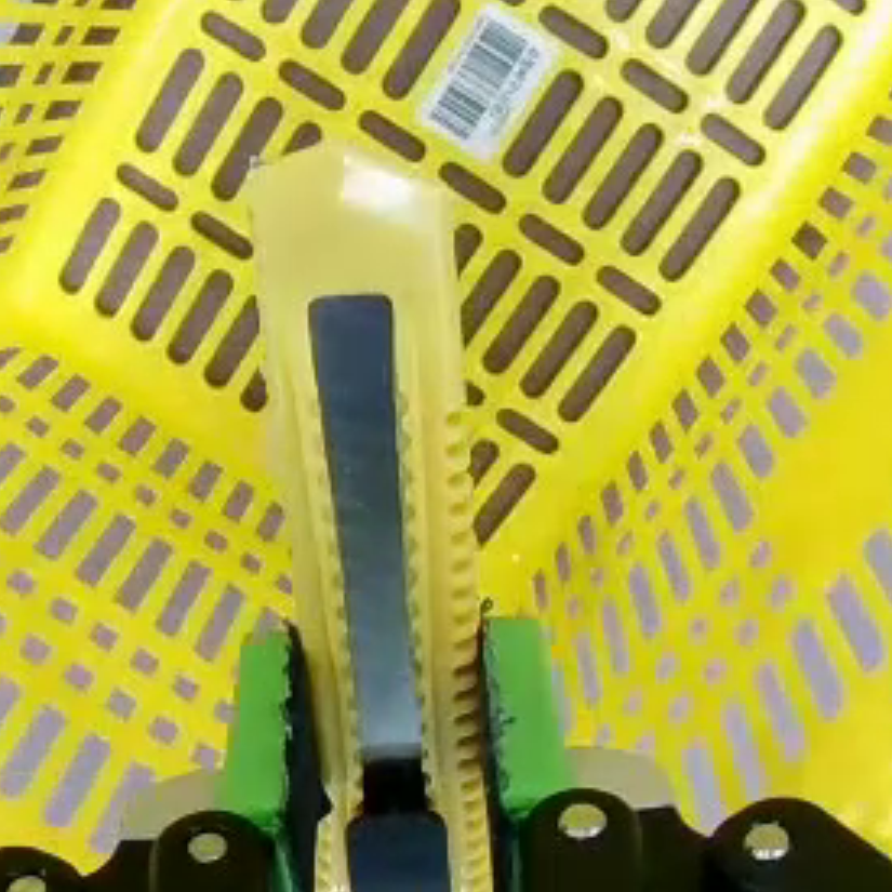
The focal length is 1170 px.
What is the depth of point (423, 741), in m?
0.133
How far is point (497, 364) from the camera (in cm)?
34.8
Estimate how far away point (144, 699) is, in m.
0.273
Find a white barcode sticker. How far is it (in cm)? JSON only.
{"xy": [494, 72], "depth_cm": 32.1}
